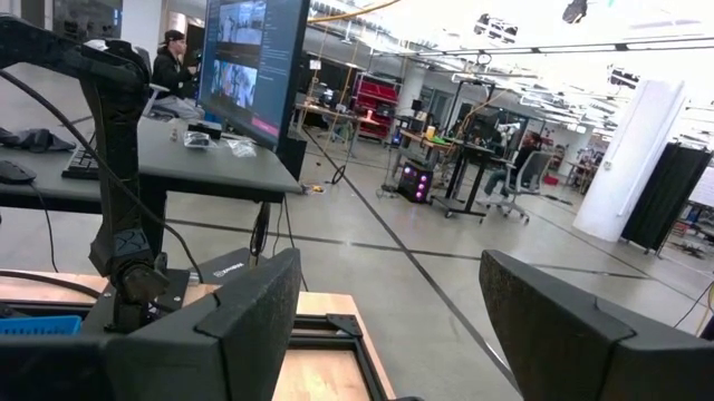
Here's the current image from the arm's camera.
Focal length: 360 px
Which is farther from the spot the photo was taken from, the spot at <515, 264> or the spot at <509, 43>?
the spot at <509, 43>
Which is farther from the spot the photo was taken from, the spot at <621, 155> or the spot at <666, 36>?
the spot at <621, 155>
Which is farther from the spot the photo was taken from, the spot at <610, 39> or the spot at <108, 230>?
the spot at <610, 39>
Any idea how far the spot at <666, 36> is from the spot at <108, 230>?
5.30 m
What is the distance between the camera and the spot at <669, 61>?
4.47 m
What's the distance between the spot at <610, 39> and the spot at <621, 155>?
1.54 m
